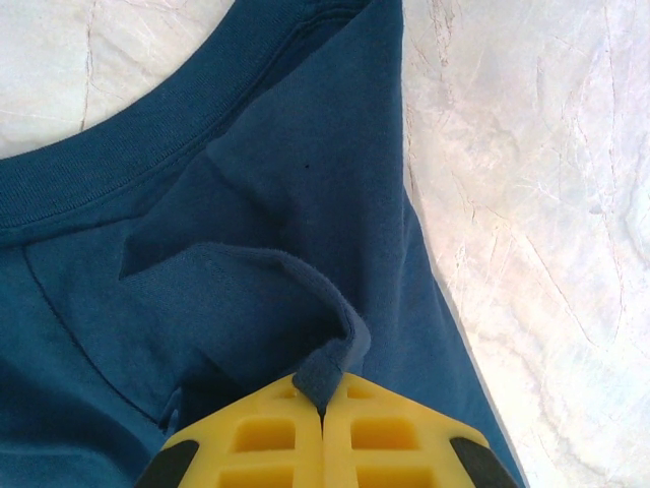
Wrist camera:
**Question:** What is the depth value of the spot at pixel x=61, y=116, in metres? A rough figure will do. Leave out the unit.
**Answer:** 0.14

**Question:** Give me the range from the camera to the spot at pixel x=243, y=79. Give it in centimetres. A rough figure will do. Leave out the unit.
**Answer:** 15

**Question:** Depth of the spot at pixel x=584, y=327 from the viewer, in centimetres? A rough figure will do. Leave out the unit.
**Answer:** 25

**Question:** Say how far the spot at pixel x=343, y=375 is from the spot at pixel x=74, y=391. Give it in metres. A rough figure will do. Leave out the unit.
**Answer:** 0.13

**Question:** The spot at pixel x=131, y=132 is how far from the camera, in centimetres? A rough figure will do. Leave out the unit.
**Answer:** 15

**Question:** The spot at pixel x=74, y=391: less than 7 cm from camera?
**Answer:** No.

